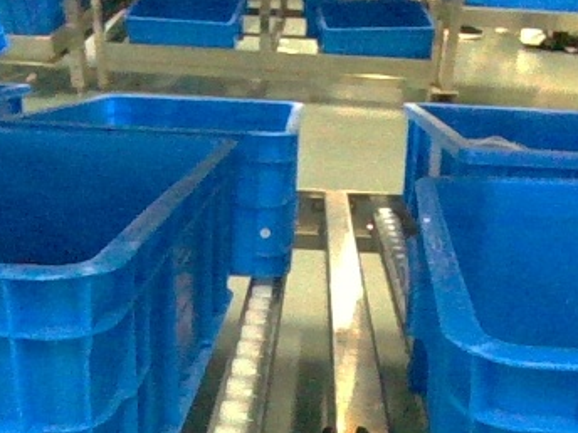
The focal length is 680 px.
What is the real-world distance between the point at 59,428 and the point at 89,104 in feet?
2.61

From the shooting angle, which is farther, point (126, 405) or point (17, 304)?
point (126, 405)

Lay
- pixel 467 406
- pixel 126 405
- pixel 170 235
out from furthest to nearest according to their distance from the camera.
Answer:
pixel 170 235, pixel 126 405, pixel 467 406

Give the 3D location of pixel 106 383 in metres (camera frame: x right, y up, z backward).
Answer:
(-0.084, -0.077, -0.305)

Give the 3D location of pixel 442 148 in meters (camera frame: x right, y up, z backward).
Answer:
(0.165, 0.071, -0.746)

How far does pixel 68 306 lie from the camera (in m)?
0.27

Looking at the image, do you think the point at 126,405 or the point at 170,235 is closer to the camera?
the point at 126,405

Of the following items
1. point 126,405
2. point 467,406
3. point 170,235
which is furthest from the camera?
point 170,235

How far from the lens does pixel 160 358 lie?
41.8 centimetres

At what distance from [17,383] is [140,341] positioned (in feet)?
0.28

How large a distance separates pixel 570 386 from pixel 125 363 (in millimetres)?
201

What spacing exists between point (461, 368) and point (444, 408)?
0.03 m

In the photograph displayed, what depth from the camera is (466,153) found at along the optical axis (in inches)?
26.40

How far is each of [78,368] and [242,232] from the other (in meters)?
0.46

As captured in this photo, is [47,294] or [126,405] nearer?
[47,294]

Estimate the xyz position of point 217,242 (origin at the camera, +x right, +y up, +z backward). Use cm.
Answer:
(-6.5, -2.4, -61.9)

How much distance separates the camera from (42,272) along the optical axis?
263 millimetres

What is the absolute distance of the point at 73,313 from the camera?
0.901ft

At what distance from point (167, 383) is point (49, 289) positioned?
0.18 m

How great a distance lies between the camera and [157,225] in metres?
0.34

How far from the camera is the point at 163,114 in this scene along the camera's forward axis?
1.10 metres

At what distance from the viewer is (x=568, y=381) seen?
0.23 metres

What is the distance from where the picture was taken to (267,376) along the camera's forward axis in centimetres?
56.1
